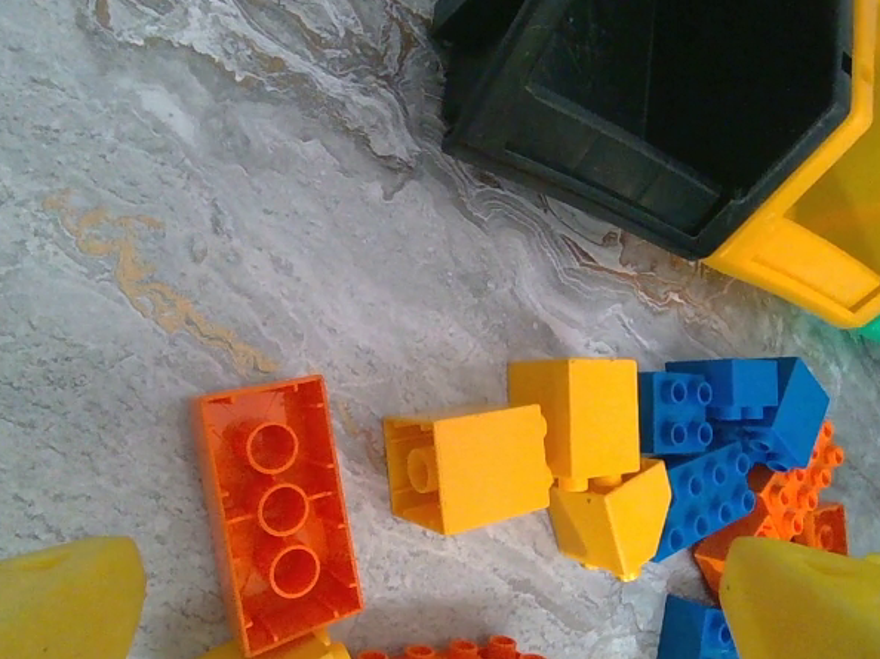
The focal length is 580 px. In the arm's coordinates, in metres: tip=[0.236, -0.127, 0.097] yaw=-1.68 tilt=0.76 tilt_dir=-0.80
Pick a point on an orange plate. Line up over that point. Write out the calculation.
Orange plate: pixel (265, 440)
Going straight down, the gripper lands at: (300, 514)
Error right in the picture ~ -0.008 m
Error up in the picture ~ 0.018 m
Picture right, in the arm's axes = (cos(yaw), sin(yaw)) = (cos(-1.68), sin(-1.68)) = (-0.109, -0.994)
Picture up, in the arm's axes = (-sin(yaw), cos(yaw)) = (0.994, -0.109)
Move = error right * picture right + error up * picture up = -0.008 * (-0.109, -0.994) + 0.018 * (0.994, -0.109) = (0.019, 0.006) m
Target = tip + move = (0.236, -0.127) + (0.019, 0.006) = (0.255, -0.121) m
Distance to move = sqrt(0.019**2 + 0.006**2) = 0.01992 m
Already lined up (within 0.02 m)? 0.01992 < 0.02, so yes
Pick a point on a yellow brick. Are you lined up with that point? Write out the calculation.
Yellow brick: pixel (585, 396)
Going straight down, the gripper lands at: (300, 514)
Error right in the picture ~ 0.090 m
Error up in the picture ~ 0.031 m
Picture right, in the arm's axes = (cos(yaw), sin(yaw)) = (cos(-1.68), sin(-1.68)) = (-0.109, -0.994)
Picture up, in the arm's axes = (-sin(yaw), cos(yaw)) = (0.994, -0.109)
Move = error right * picture right + error up * picture up = 0.090 * (-0.109, -0.994) + 0.031 * (0.994, -0.109) = (0.021, -0.093) m
Target = tip + move = (0.236, -0.127) + (0.021, -0.093) = (0.257, -0.220) m
Distance to move = sqrt(0.021**2 + (-0.093)**2) = 0.095 m
Lined up (within 0.02 m)? 0.095 >= 0.02, so no
